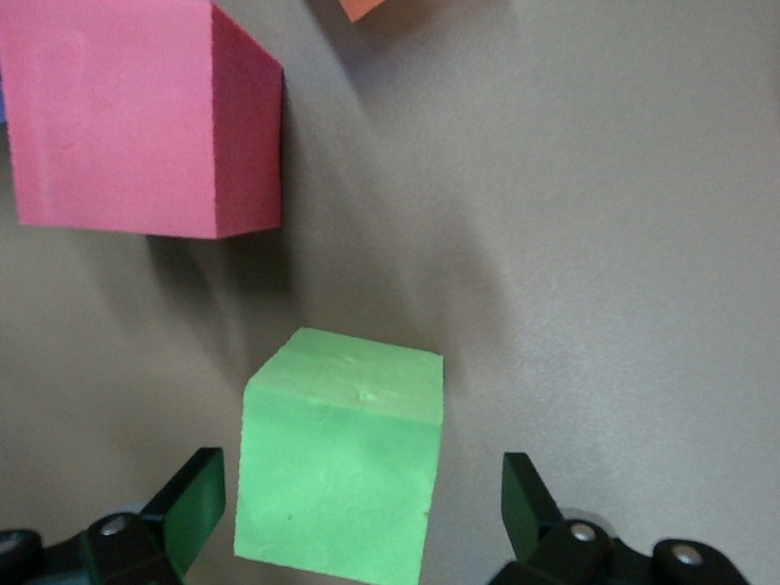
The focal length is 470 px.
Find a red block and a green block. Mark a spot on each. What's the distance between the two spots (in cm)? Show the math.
Red block: pixel (144, 102), depth ≈ 12.3 cm
Green block: pixel (343, 432), depth ≈ 13.6 cm
Difference in the image plane ≈ 10.3 cm
Depth difference = 13.6 − 12.3 = 1.3 cm
Distance = √(difference in the image plane² + depth difference²) = √(10.3² + 1.3²) = 10.4 cm
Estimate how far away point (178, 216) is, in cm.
12.8
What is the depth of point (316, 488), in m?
0.14
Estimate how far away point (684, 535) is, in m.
0.20
